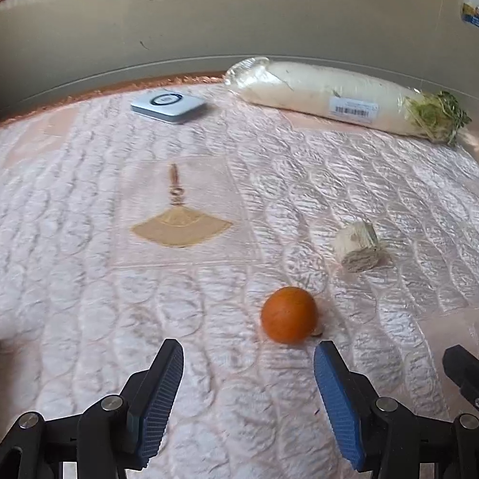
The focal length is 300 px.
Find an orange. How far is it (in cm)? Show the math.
Position in the image: (289, 313)
Edges: (260, 315), (317, 315)
Size in pixels = 317 - 260 = 57 px
True size ≈ 3.0 cm
Distance from the camera = focal length × true size / size in pixels = 300 × 3.0 / 57 = 15.8 cm
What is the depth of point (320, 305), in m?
0.186
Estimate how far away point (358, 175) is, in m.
0.266
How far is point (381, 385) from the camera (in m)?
0.156
